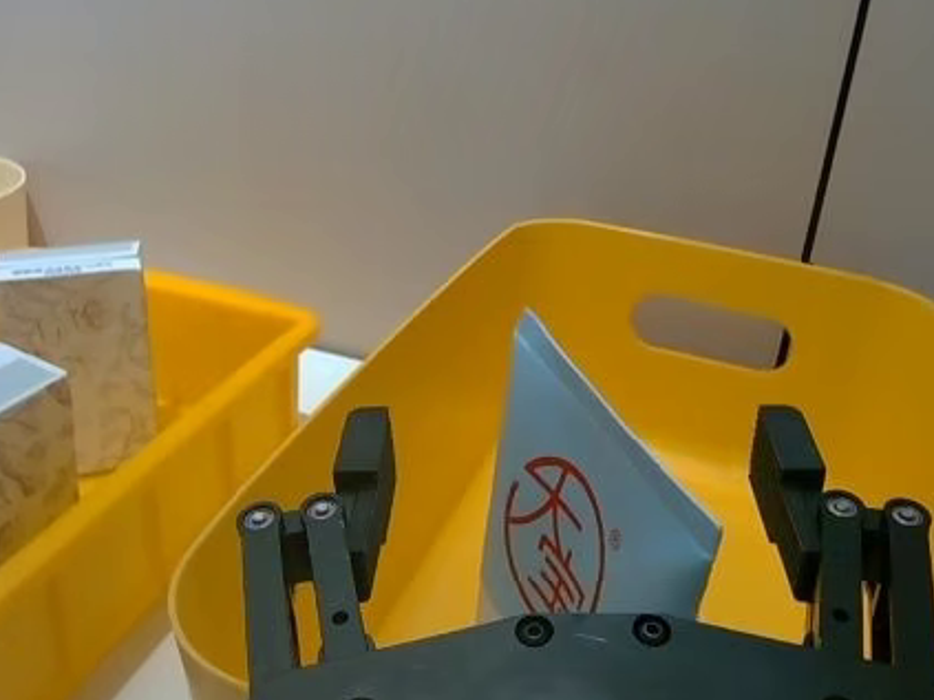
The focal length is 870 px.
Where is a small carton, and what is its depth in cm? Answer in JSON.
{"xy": [69, 305], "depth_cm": 36.1}
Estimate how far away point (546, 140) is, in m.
0.44
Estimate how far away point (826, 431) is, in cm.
41.6
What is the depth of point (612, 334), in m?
0.44
